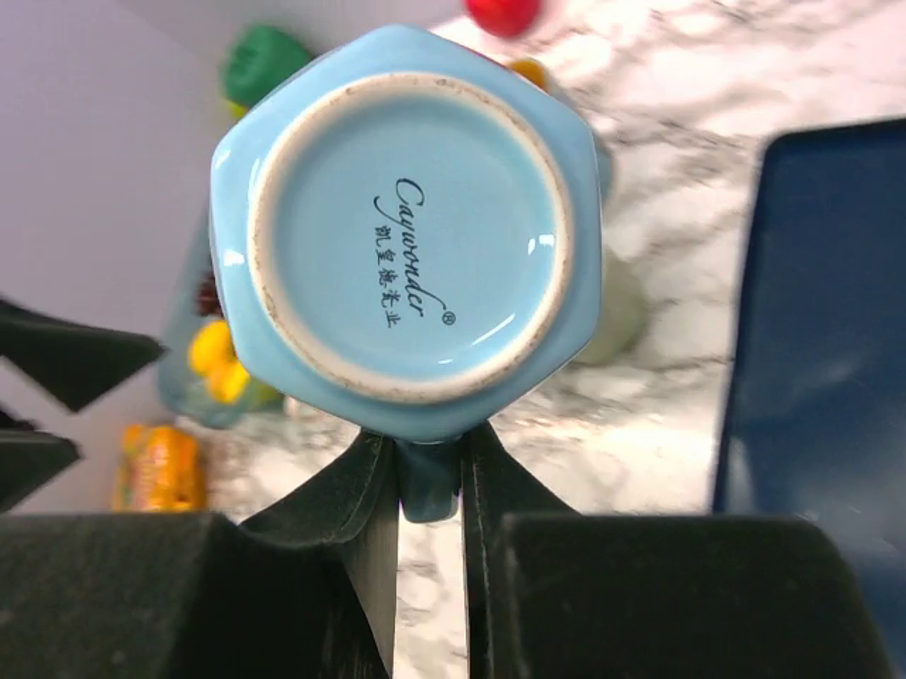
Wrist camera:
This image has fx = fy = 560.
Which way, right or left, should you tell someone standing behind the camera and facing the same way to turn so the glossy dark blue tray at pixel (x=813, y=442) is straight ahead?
Right
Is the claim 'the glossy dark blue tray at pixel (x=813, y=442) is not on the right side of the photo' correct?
No
